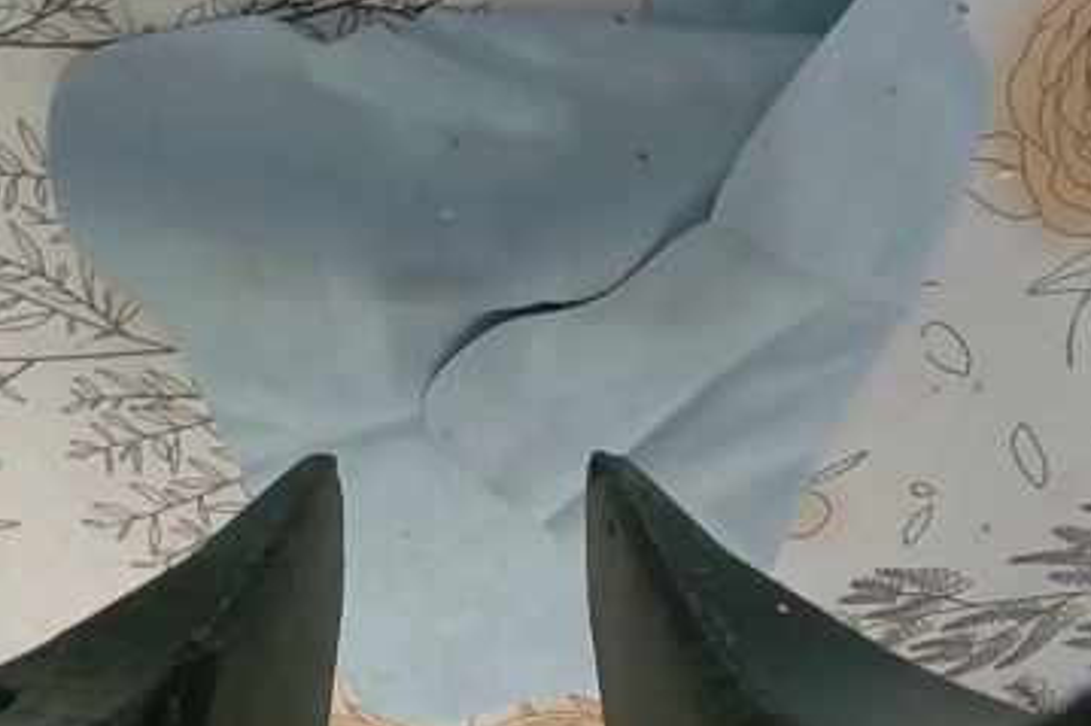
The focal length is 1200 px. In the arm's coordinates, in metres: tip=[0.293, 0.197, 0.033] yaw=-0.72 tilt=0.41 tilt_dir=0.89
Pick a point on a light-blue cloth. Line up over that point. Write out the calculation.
Light-blue cloth: at (463, 250)
Spot straight below the gripper: (461, 396)
Error right in the picture ≈ 0.000 m
Error up in the picture ≈ 0.024 m
Picture right, in the arm's axes = (cos(yaw), sin(yaw)) = (cos(-0.72), sin(-0.72)) = (0.752, -0.659)
Picture up, in the arm's axes = (-sin(yaw), cos(yaw)) = (0.659, 0.752)
Move = error right × picture right + error up × picture up = 0.000 × (0.752, -0.659) + 0.024 × (0.659, 0.752) = (0.016, 0.018) m
Goal = tip + move = (0.293, 0.197) + (0.016, 0.018) = (0.309, 0.215) m
Length of the move = √(0.016² + 0.018²) = 0.024 m
Lined up before moving (within 0.02 m)? 0.024 ≥ 0.02, so no
